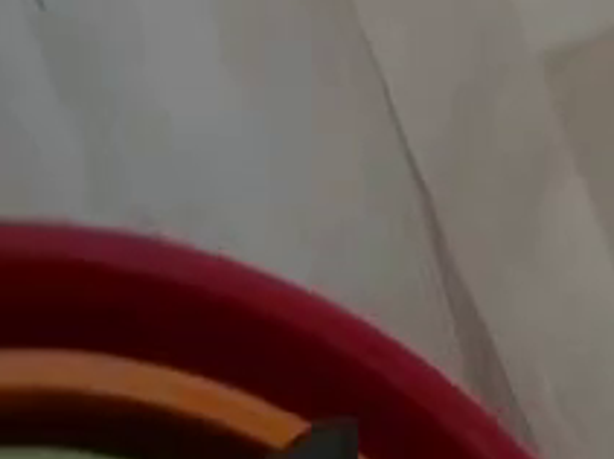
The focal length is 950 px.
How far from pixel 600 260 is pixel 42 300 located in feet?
0.551

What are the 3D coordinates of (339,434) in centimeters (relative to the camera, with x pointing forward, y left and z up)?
(9.7, -0.3, -2.1)

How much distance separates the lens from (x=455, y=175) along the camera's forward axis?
285 millimetres

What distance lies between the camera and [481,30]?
0.953 feet

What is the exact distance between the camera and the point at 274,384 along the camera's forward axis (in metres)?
0.181

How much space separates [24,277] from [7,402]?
0.026 meters

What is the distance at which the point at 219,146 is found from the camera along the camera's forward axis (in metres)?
0.291

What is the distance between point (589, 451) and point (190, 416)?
0.142 m

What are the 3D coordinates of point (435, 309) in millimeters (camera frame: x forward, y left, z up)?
(281, -39, -24)

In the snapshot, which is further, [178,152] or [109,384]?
[178,152]

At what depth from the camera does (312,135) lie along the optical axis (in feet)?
0.950

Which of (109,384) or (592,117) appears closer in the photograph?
(109,384)

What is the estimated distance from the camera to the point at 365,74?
29.1 cm

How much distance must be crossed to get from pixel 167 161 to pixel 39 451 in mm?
116

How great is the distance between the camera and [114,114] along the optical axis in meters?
0.294

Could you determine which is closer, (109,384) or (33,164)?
(109,384)

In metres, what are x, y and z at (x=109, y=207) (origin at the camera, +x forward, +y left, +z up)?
(0.290, 0.057, 0.006)

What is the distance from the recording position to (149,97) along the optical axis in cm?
29.4

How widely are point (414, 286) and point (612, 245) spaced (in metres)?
0.062

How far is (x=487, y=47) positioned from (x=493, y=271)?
6.9 cm

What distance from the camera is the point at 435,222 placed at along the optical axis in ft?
0.932
